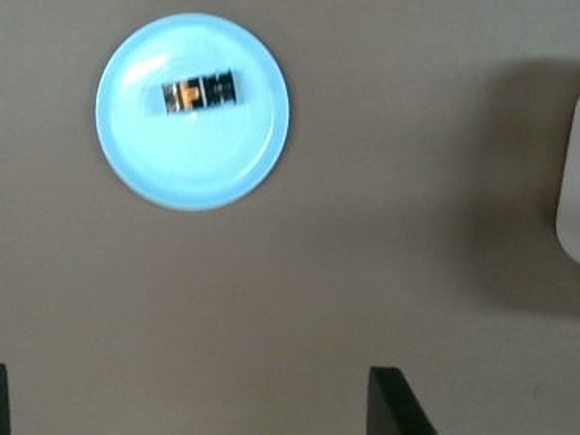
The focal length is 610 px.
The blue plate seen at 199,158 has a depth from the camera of twenty-four inches.
